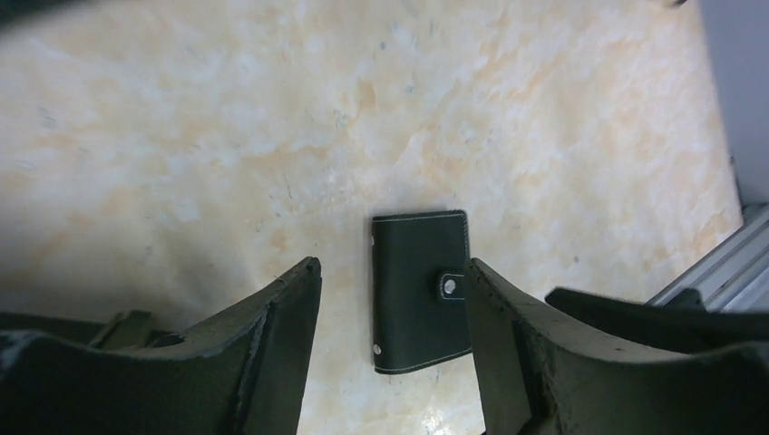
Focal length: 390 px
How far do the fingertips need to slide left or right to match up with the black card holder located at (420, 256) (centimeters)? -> 2.0 centimeters to the right
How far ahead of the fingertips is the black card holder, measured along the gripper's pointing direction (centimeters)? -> 7.1 centimeters
